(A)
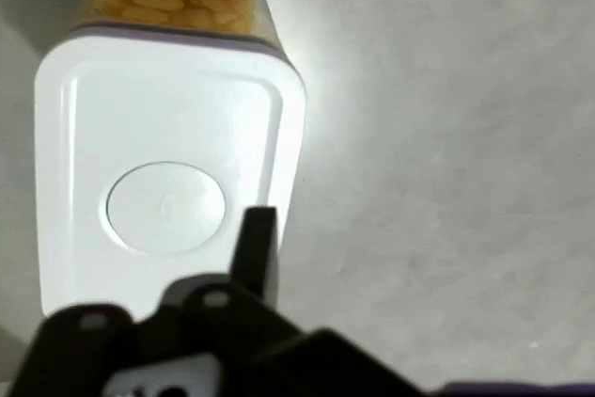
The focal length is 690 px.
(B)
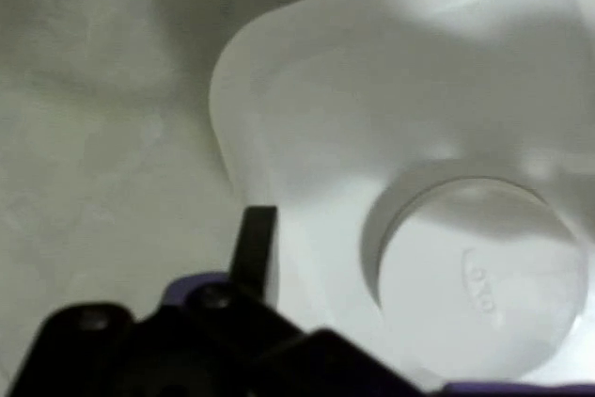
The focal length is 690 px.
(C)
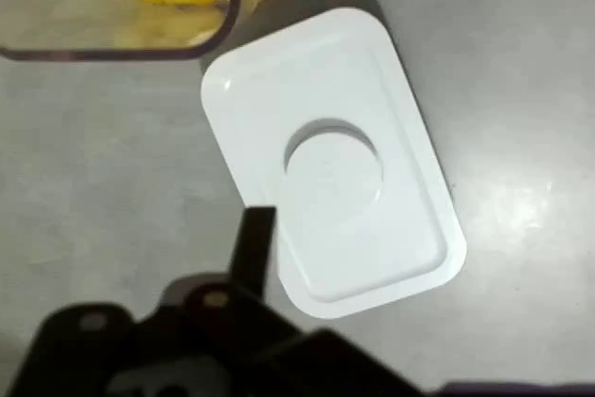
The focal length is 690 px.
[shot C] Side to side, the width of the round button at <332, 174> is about 0.05 m.
